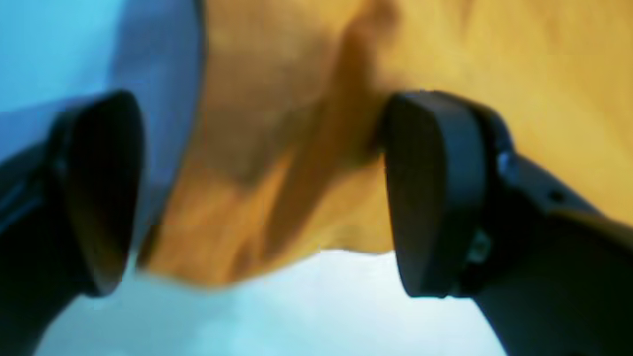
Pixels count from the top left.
The camera sees the spot at 380,325 at a depth of 0.194 meters.
Seen from the camera, the spot at 12,4 lies at a depth of 0.111 meters.
The actual distance between the spot at 380,325 and the spot at 394,319 is close to 0.006 meters.
